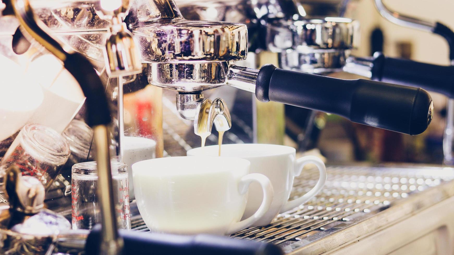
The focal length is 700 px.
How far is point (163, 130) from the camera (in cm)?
67.2
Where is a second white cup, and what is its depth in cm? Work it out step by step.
Location: (274, 171)
Opposite edges: (188, 150), (316, 193)
Size in pixels = sqrt((316 - 188)**2 + (193 - 150)**2) = 135 px
Actual size ~ 11.6 cm
Distance = focal length * actual size / size in pixels = 700 * 11.6 / 135 = 60.1 cm
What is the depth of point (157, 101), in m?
0.660
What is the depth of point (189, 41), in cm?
52.9
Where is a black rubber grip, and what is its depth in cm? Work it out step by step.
Location: (355, 99)
Opposite edges: (255, 83), (431, 114)
Size in pixels = sqrt((431 - 255)**2 + (114 - 83)**2) = 179 px
Actual size ~ 12.7 cm
Distance = focal length * actual size / size in pixels = 700 * 12.7 / 179 = 49.7 cm
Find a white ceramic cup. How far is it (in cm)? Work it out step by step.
Location: (197, 194)
Opposite edges: (136, 191), (272, 197)
Size in pixels = sqrt((272 - 136)**2 + (197 - 191)**2) = 136 px
Actual size ~ 10.4 cm
Distance = focal length * actual size / size in pixels = 700 * 10.4 / 136 = 53.5 cm
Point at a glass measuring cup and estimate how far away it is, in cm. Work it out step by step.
Location: (91, 197)
Opposite edges: (91, 161), (100, 221)
Size in pixels = sqrt((100 - 91)**2 + (221 - 161)**2) = 61 px
Actual size ~ 4.9 cm
Distance = focal length * actual size / size in pixels = 700 * 4.9 / 61 = 56.2 cm
